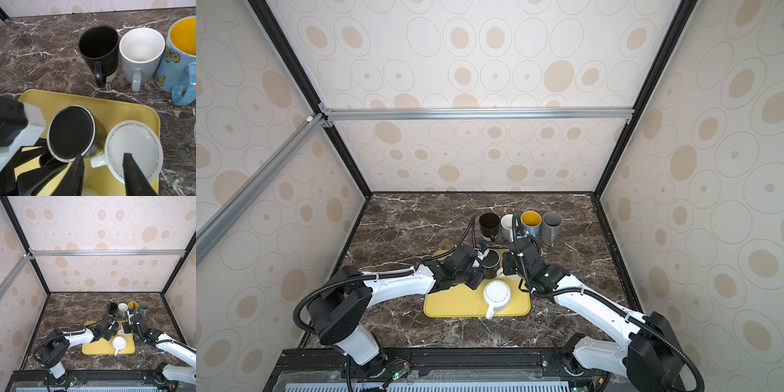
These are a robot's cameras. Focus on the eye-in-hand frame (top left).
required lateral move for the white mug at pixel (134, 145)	right
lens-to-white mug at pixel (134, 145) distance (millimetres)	157
